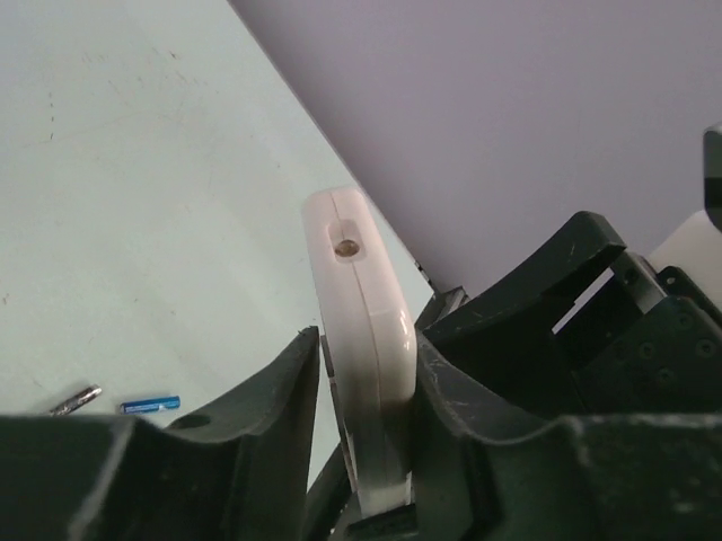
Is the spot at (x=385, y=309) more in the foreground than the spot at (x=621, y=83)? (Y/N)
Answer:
Y
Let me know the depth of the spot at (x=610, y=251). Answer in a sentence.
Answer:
The spot at (x=610, y=251) is at a depth of 159 millimetres.
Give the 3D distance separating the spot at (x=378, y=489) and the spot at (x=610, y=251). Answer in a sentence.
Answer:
The spot at (x=378, y=489) and the spot at (x=610, y=251) are 116 millimetres apart.
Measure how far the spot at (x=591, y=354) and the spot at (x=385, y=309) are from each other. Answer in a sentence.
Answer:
A straight line from the spot at (x=591, y=354) to the spot at (x=385, y=309) would be 123 millimetres long.
